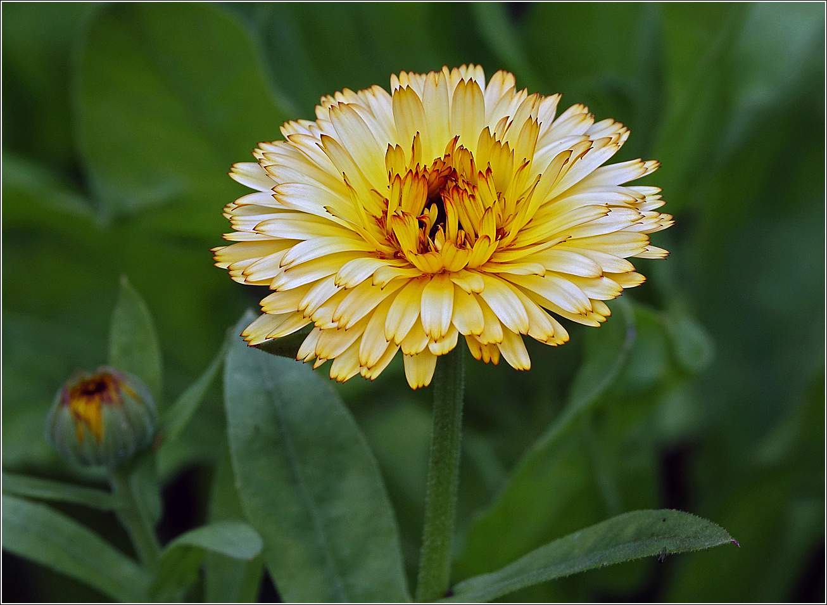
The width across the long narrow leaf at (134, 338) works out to 0.8 cm.
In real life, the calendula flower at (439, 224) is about 5.8 cm long.
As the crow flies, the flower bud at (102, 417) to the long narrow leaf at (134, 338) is 2.3 cm.
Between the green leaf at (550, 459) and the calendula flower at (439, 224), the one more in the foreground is the calendula flower.
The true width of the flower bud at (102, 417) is 1.7 cm.
